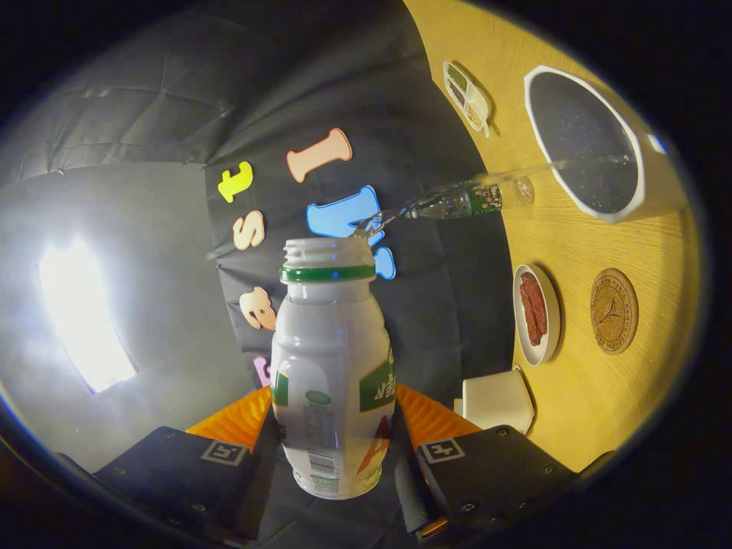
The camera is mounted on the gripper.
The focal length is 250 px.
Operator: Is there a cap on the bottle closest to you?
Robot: No, it's open
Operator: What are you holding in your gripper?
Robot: A white plastic bottle
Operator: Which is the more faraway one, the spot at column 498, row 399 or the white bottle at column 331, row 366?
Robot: spot at column 498, row 399
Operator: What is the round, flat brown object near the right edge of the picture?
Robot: It looks like a round cork or wooden coaster with a dark design on it.
